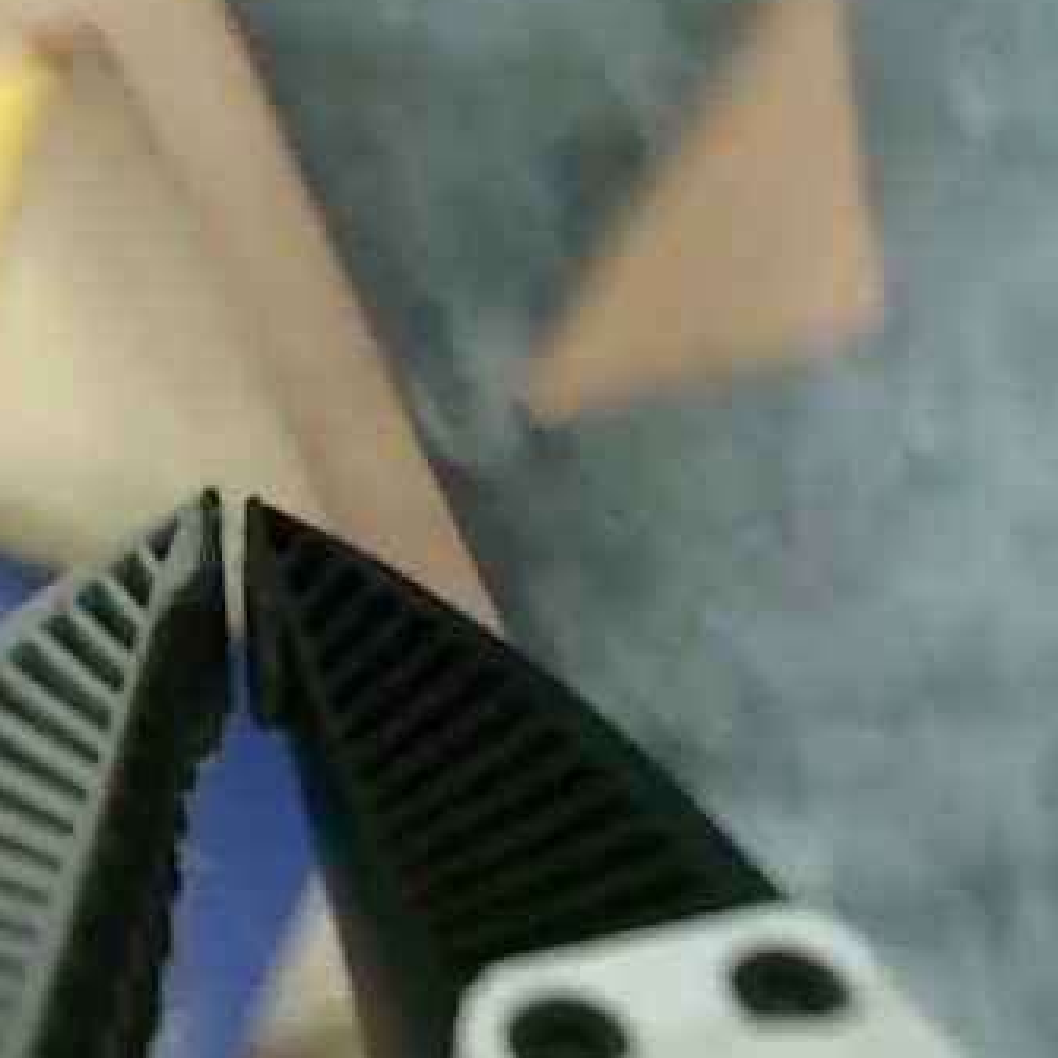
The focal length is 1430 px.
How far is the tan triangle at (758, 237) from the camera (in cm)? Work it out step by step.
Real size ≈ 2.5 cm
Edges: (652, 168), (875, 313)
Size in the image = √((875 - 652)² + (313 - 168)²) = 266 px
Distance from the camera = focal length × real size / size in the image = 1430 × 2.5 / 266 = 13.4 cm
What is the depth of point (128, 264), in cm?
12.6
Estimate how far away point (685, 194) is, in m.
0.13
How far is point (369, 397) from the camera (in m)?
0.13
